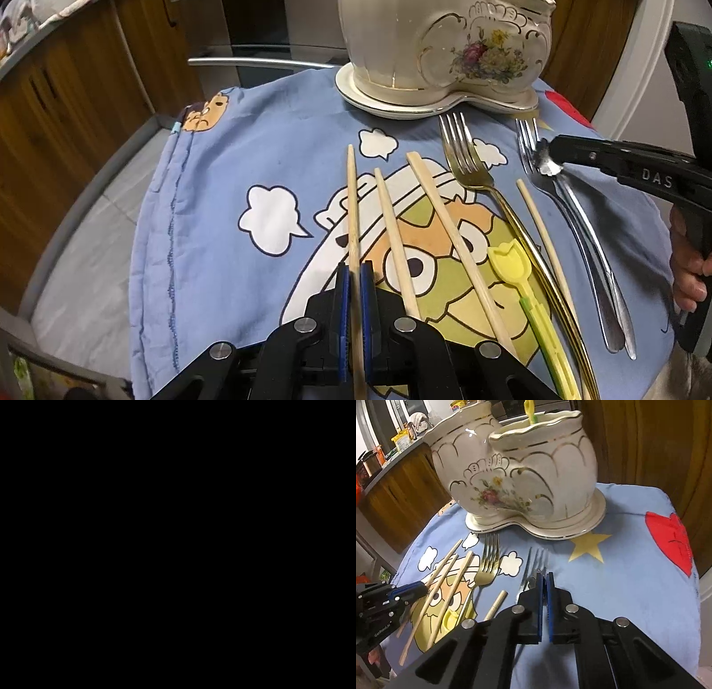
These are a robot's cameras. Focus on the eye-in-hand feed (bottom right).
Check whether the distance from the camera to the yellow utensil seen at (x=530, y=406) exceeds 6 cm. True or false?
True.
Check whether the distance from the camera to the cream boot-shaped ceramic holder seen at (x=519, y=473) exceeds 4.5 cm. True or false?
True.
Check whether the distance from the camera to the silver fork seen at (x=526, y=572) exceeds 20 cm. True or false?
False.
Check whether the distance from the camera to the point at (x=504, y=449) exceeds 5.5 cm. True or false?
True.
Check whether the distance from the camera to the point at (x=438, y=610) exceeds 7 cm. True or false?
True.
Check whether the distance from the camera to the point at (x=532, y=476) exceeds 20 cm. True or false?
False.
